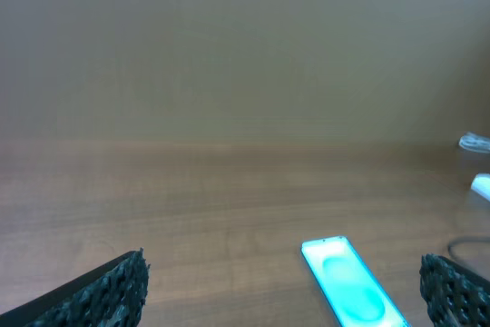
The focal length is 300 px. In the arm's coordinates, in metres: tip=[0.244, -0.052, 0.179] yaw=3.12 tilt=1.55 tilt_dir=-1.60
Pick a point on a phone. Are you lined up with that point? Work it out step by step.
Phone: at (363, 305)
Going straight down, the gripper lands: below the image
Error right in the image: about 0.110 m
Error up in the image: about 0.141 m
Image right, in the arm's axes = (cos(yaw), sin(yaw)) = (cos(3.12), sin(3.12)) = (-1.000, 0.022)
Image up, in the arm's axes = (-sin(yaw), cos(yaw)) = (-0.022, -1.000)
Move = error right * image right + error up * image up = 0.110 * (-1.000, 0.022) + 0.141 * (-0.022, -1.000) = (-0.113, -0.139) m
New position = tip + move = (0.244, -0.052) + (-0.113, -0.139) = (0.131, -0.191) m
Distance to move = sqrt((-0.113)^2 + (-0.139)^2) = 0.179 m
Lined up (within 0.02 m)? 0.179 >= 0.02, so no
